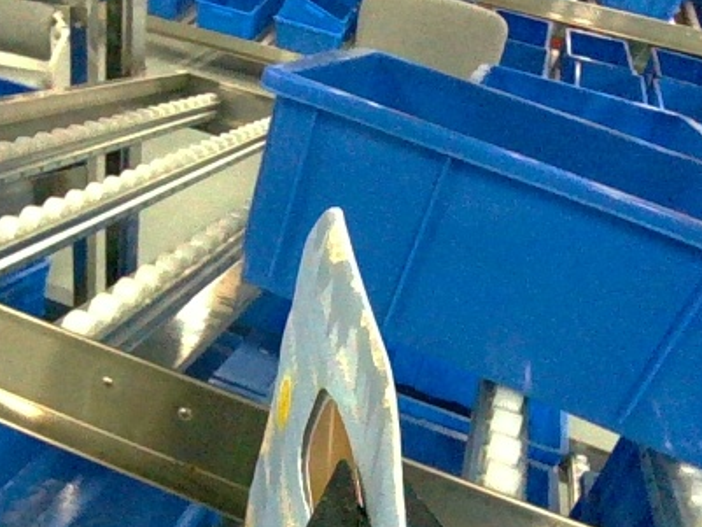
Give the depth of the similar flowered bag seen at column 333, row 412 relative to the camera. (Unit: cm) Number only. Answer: 11.2
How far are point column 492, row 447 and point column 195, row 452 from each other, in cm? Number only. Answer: 21.3
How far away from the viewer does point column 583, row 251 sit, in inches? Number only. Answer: 19.9
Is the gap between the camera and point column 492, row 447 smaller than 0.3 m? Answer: no
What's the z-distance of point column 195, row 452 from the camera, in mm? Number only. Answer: 461
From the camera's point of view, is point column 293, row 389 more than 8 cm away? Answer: yes
